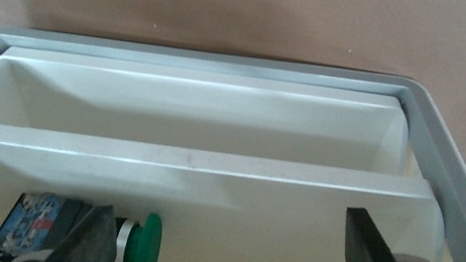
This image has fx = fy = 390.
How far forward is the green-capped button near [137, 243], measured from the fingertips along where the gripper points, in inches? 1.3 in
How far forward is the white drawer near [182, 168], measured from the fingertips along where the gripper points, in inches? 0.9 in
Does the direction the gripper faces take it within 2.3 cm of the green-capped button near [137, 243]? no
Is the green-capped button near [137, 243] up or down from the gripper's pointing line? down
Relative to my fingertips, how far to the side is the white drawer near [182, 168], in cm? left by 2.5 cm
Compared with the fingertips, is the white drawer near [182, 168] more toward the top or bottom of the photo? top
